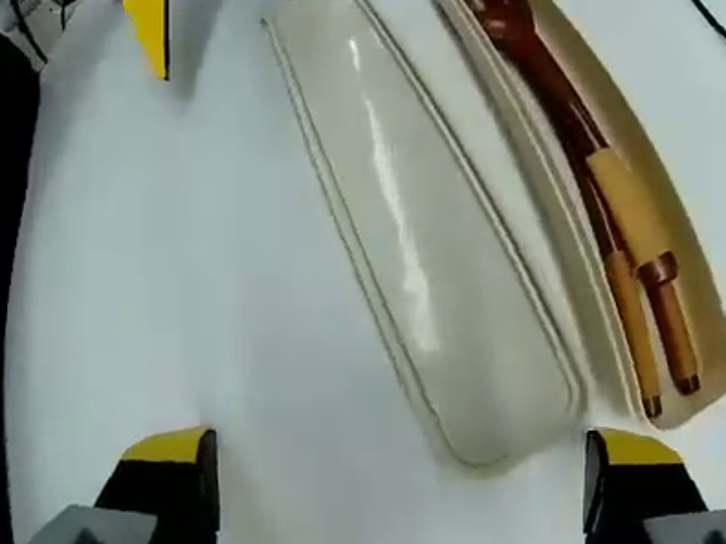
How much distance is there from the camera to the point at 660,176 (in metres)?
0.12

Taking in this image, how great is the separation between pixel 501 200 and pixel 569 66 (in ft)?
0.27

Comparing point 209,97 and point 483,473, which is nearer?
point 483,473

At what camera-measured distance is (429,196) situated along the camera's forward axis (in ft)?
0.46

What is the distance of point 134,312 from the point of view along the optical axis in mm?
139

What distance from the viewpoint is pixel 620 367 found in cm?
10.1

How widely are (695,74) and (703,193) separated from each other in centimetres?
10.2

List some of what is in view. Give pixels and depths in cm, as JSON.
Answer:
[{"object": "tan sleeve", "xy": [626, 206], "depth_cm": 11.7}, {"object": "case", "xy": [703, 314], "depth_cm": 10.2}]

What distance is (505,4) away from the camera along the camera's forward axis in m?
0.15

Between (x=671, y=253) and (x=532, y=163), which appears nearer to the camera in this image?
(x=671, y=253)

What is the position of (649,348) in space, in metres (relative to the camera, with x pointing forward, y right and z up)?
(0.106, 0.099, -0.028)

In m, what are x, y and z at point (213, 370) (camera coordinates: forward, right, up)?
(0.130, -0.054, -0.036)

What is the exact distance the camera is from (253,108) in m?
0.16

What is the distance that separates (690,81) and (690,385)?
0.18 metres

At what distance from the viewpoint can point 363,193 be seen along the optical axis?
0.14 metres

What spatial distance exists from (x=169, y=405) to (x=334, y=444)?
0.06 metres

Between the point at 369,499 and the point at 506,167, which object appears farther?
the point at 506,167

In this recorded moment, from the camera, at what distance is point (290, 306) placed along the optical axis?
134 millimetres
